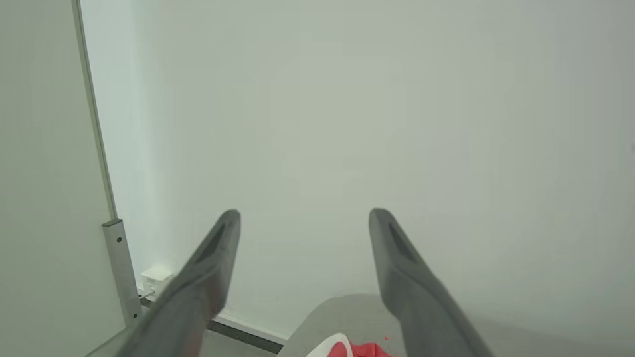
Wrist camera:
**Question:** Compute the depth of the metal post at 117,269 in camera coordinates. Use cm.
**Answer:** Around 77.3 cm.

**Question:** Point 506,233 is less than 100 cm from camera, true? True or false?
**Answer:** true

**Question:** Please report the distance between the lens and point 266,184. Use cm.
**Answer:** The depth is 71.0 cm.

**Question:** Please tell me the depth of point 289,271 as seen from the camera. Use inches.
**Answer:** It's 28.5 in away.

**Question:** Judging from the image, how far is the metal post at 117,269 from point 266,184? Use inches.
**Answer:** Around 18.1 in, point to point.

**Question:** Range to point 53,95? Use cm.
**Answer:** That's 62.8 cm.

